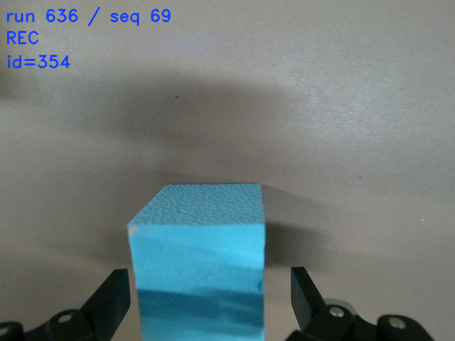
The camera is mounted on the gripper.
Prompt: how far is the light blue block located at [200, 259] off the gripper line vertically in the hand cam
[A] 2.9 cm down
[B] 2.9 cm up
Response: B

